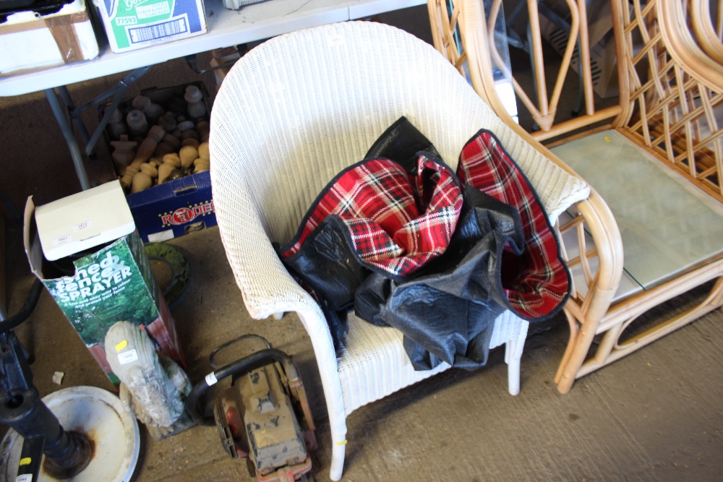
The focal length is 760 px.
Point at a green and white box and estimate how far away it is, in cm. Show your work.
Position in the image: (97, 269)
Edge pixels: (31, 196), (181, 364)
Span in the image = √((181 − 31)² + (364 − 196)²) = 225 px
True span ≈ 49.2 cm
Depth = focal length × true span / span in the image = 760 × 49.2 / 225 = 166.2 cm
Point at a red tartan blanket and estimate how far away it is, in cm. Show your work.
Position in the image: (431, 248)
Edge pixels: (296, 235), (563, 263)
Span in the image = √((563 − 296)² + (263 − 235)²) = 268 px
True span ≈ 50.6 cm
Depth = focal length × true span / span in the image = 760 × 50.6 / 268 = 143.5 cm
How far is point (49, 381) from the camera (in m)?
1.979
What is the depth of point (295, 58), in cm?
156.1
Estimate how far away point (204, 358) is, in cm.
201.0
